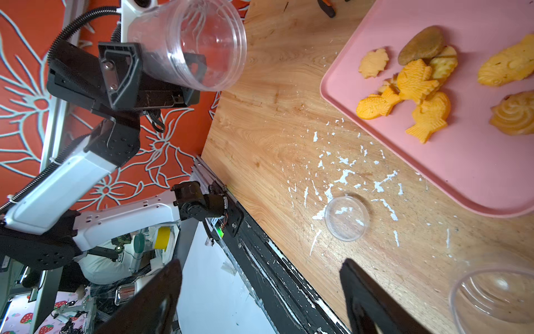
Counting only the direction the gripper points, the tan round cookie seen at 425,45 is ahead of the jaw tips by 0.224 m.
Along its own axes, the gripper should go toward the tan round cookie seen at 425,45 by 0.215 m right and 0.107 m up.
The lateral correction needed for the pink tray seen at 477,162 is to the right.
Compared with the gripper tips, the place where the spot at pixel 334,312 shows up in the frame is lower.
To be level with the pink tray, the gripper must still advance 0.126 m.
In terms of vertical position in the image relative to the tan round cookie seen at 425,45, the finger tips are further down.
